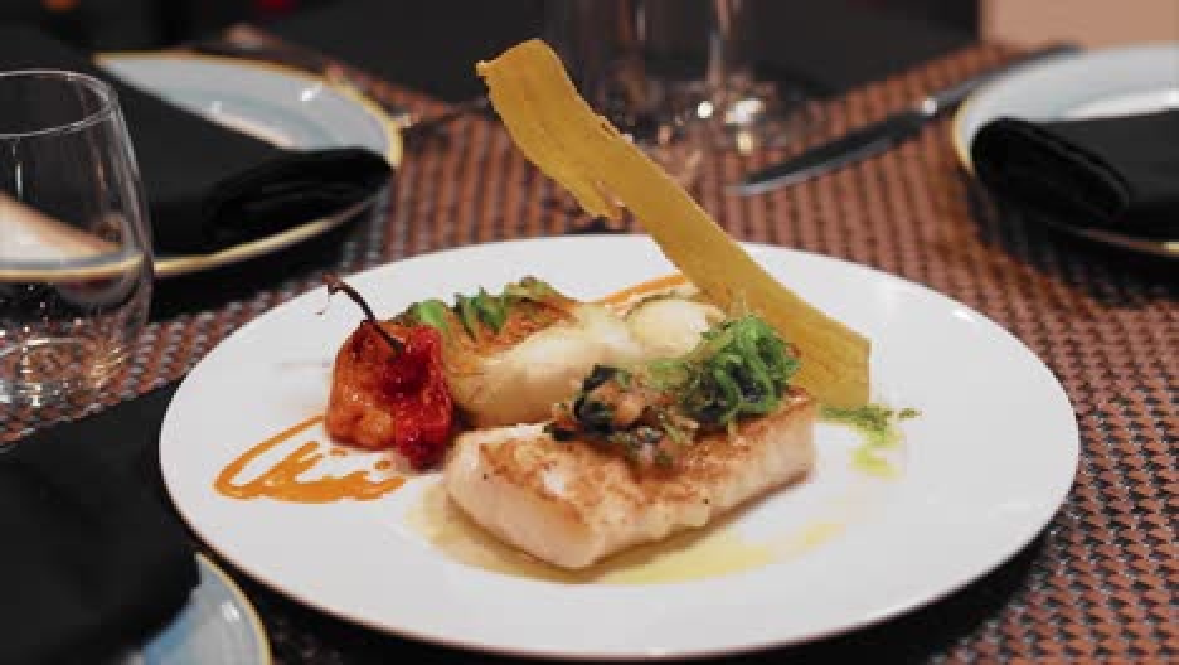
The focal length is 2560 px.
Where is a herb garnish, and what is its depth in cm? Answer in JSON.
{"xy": [681, 394], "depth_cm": 75.5}
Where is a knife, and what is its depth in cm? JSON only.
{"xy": [875, 134], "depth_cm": 106.9}
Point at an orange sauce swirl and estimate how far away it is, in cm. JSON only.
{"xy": [293, 474], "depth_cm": 77.0}
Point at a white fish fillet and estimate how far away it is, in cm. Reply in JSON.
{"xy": [618, 492], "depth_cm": 72.2}
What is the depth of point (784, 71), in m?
1.153
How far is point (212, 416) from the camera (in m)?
0.794
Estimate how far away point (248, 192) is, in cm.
92.8
